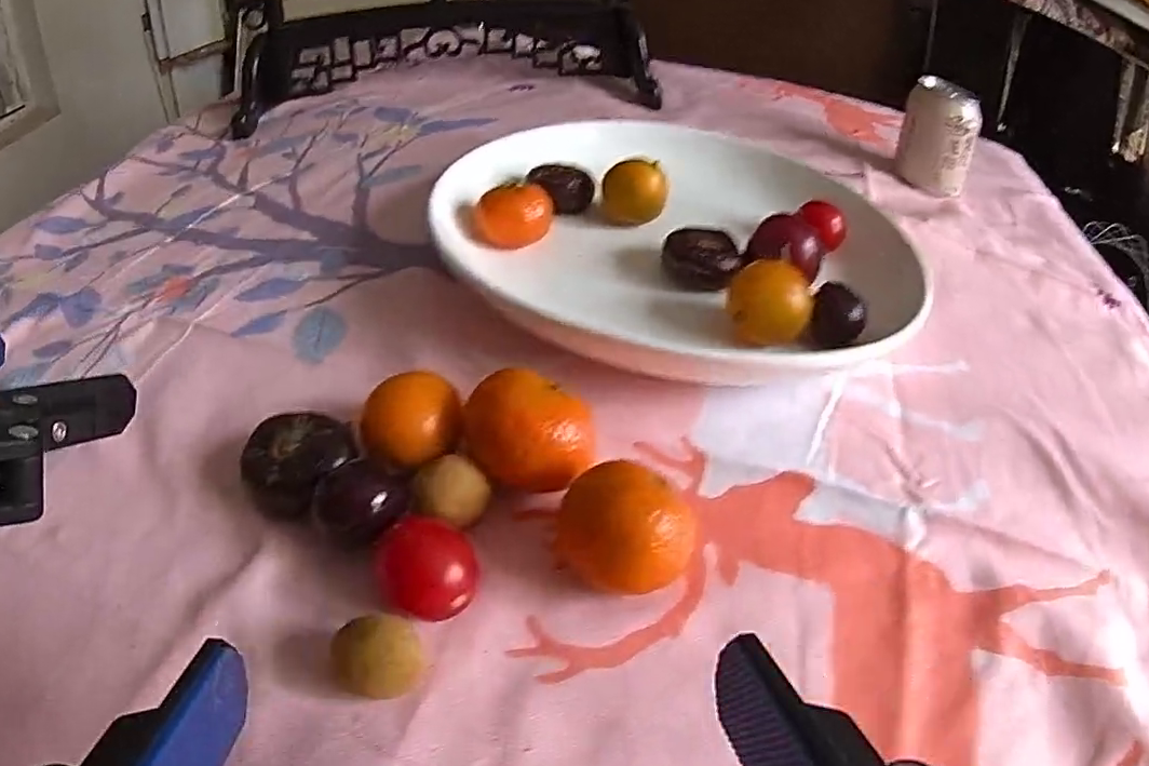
> To reach the dark wrinkled fruit at <287, 456> starting at the orange fruit at <527, 431>, which would be the wrong way to move in the image, left or right? Answer in JSON.
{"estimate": "right"}
> If the dark wrinkled fruit at <287, 456> drifted to the left in the image, would it gain clearance from the orange fruit at <527, 431>? Answer in JSON.
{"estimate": "yes"}
